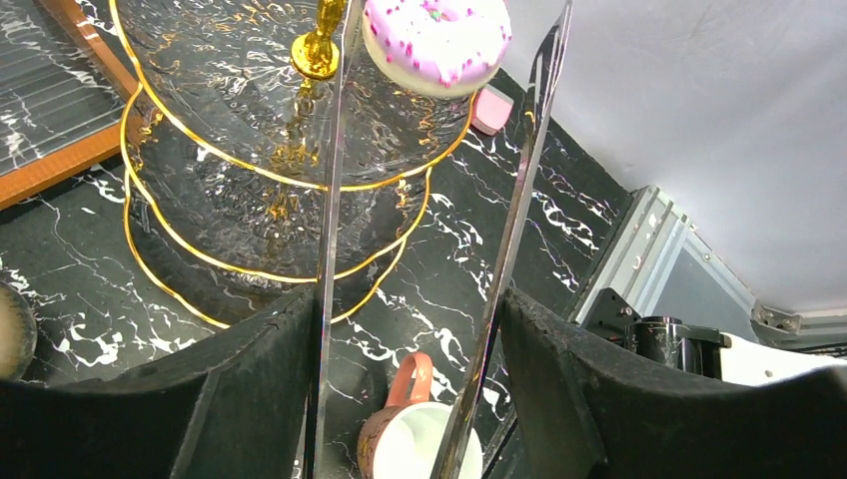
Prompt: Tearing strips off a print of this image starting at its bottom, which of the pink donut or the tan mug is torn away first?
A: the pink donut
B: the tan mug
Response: B: the tan mug

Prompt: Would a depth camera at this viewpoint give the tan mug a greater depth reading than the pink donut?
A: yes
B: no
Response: A: yes

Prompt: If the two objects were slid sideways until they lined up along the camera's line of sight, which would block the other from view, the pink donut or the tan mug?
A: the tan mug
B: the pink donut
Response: B: the pink donut

